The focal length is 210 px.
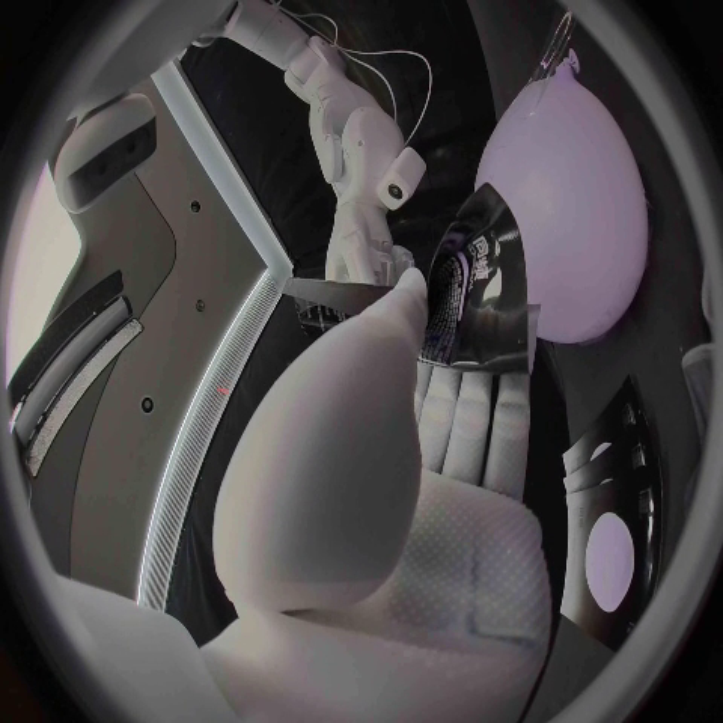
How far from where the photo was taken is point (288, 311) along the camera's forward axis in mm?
1400

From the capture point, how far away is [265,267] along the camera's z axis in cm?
144.9

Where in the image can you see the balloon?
[565,211]

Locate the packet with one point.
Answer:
(476, 302)

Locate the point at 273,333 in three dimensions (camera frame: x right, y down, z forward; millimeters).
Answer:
(-637, -159, 1353)

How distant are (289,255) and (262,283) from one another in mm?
343

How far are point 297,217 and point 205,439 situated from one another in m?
1.44

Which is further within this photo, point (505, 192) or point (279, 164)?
point (279, 164)

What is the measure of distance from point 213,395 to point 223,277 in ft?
2.13

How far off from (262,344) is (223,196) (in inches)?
36.47

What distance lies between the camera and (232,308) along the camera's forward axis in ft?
4.12

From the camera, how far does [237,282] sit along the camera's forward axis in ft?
4.16

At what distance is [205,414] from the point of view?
1120 millimetres

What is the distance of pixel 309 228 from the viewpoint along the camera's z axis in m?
1.41

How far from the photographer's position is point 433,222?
42.18 inches

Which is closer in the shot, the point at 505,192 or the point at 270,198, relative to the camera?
the point at 505,192

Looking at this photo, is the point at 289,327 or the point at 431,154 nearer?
the point at 431,154

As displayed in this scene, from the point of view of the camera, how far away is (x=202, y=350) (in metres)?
1.10

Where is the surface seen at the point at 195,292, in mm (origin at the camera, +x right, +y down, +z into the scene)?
(-1085, -354, 1027)
